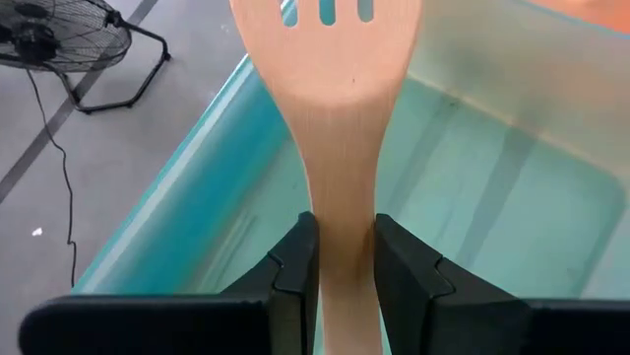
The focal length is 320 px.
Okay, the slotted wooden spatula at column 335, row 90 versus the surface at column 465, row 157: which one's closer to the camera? the slotted wooden spatula at column 335, row 90
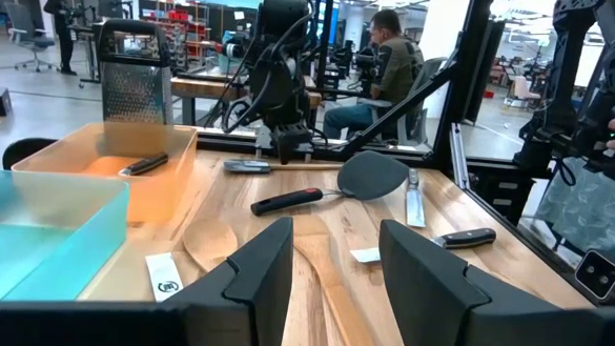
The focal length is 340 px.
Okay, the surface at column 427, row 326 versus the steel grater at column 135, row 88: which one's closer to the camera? the surface at column 427, row 326
